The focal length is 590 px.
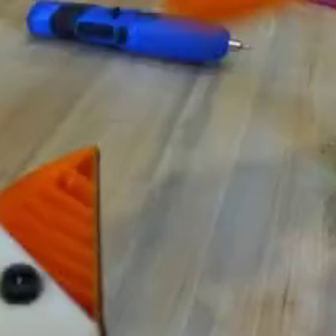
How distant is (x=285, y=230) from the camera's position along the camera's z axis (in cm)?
43.3

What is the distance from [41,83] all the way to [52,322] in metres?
0.451

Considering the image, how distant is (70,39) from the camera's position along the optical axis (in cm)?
60.8

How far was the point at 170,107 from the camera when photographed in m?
0.537

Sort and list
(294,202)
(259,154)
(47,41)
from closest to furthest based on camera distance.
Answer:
1. (294,202)
2. (259,154)
3. (47,41)

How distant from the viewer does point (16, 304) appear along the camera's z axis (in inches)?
4.26

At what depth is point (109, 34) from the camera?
0.581m

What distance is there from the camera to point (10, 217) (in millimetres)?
131

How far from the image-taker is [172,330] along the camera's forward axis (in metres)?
0.348

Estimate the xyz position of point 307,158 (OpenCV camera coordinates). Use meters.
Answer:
(0.114, -0.008, 0.507)

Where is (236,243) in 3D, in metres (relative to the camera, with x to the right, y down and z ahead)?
(0.046, 0.051, 0.414)

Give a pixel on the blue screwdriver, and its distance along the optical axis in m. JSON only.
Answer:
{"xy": [131, 29], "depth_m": 0.576}

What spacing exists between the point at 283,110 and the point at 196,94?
8.2 centimetres

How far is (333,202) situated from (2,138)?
26.2 centimetres

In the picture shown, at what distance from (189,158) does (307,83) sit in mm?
199

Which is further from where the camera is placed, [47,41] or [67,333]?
[47,41]

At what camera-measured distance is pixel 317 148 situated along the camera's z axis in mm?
523

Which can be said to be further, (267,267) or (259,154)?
(259,154)
